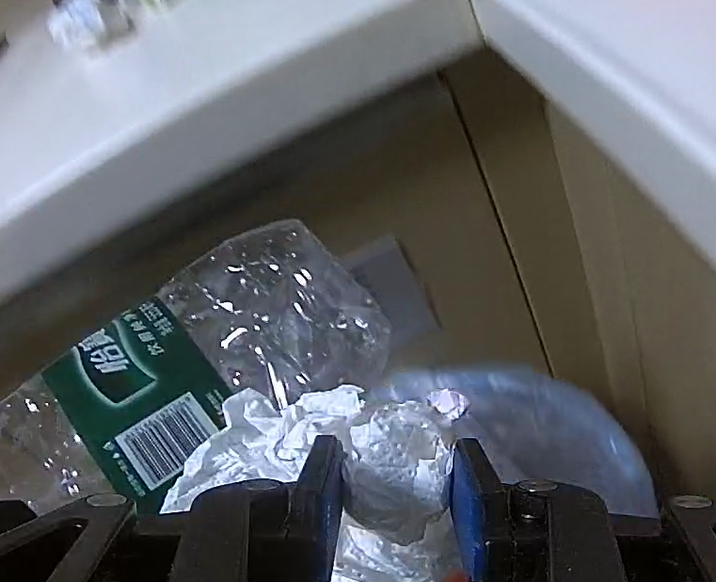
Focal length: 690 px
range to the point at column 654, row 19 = 21 cm
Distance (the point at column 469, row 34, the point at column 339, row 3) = 7 cm
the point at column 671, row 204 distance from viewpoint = 19 cm
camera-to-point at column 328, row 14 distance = 32 cm
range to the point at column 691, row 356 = 31 cm
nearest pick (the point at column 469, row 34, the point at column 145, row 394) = the point at column 145, row 394
